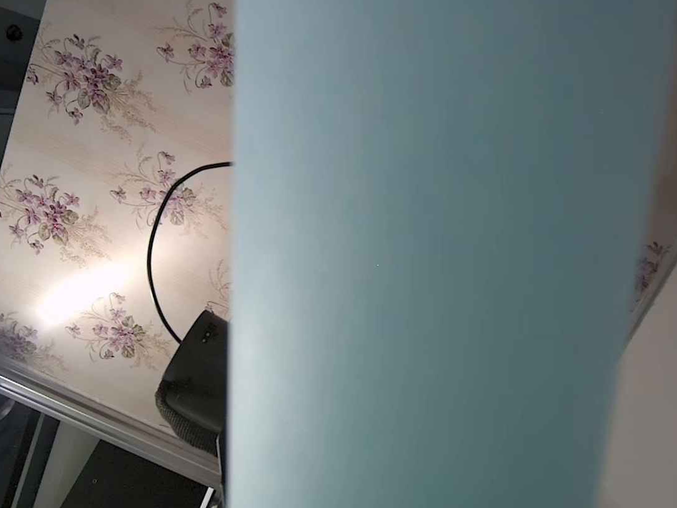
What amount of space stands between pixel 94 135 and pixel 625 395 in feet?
2.704

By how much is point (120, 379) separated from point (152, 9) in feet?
1.819

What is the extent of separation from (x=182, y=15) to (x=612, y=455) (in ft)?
2.616

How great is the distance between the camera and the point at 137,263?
0.696m

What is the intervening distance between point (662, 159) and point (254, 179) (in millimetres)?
731

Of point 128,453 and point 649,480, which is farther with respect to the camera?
point 128,453

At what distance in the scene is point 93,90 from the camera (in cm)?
63.2

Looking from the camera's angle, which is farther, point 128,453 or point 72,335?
point 128,453

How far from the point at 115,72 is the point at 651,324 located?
2.684 ft

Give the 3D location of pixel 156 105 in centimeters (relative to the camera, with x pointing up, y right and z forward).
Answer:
(21.0, -27.1, 63.2)

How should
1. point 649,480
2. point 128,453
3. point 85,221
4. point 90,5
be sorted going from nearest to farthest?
point 649,480, point 90,5, point 85,221, point 128,453

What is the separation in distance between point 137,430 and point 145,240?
0.999 ft

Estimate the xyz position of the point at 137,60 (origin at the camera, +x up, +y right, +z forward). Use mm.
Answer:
(267, -294, 617)

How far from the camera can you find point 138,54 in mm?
615

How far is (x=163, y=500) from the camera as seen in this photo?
9.6 cm

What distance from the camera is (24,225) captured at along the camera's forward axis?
0.691 m

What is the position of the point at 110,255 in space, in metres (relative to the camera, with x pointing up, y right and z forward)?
(0.000, -0.364, 0.695)

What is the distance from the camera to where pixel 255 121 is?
6.0 cm

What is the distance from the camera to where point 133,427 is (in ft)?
2.456

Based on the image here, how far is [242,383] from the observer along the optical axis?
0.066 meters

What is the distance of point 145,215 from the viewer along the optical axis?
0.675m

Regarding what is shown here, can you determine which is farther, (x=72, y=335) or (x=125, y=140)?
(x=72, y=335)

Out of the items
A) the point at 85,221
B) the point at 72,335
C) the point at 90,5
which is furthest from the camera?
the point at 72,335
